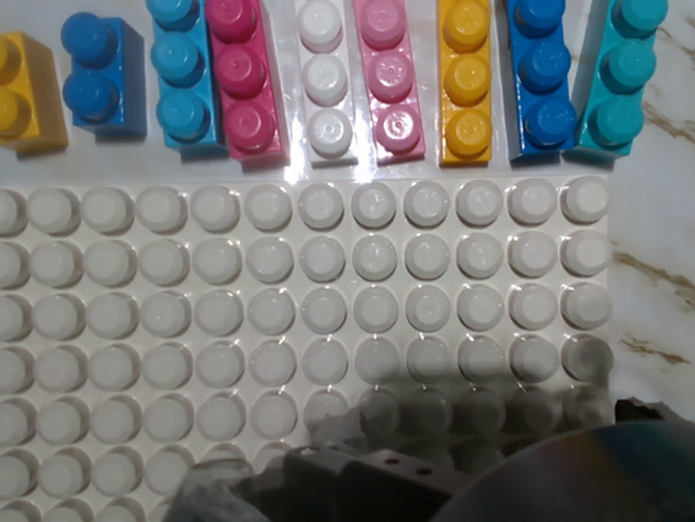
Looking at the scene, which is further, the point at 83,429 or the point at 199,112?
the point at 83,429

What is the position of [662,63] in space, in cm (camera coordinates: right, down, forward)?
(20.2, -12.7, 41.6)

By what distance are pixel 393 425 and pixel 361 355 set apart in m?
0.046

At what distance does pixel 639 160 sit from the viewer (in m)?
0.418

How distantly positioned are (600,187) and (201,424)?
0.903ft

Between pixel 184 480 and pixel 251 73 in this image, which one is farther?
pixel 184 480

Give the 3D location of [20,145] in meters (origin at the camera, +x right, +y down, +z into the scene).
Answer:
(-0.200, -0.070, 0.412)

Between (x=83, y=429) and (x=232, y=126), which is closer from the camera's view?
(x=232, y=126)

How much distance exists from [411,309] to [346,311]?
0.131 ft

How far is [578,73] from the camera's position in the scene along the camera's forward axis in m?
0.414

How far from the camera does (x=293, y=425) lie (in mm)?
397

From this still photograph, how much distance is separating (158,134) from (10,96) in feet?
0.275

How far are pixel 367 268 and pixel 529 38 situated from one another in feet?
0.537

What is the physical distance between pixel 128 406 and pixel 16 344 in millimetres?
77

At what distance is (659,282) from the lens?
418 mm

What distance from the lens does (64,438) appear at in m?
0.400

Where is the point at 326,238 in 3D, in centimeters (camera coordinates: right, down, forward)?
(-1.3, -1.4, 39.5)

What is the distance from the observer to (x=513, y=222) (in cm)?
39.7

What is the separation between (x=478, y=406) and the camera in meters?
0.393

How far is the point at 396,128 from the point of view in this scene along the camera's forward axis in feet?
1.287

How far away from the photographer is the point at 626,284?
0.418 m
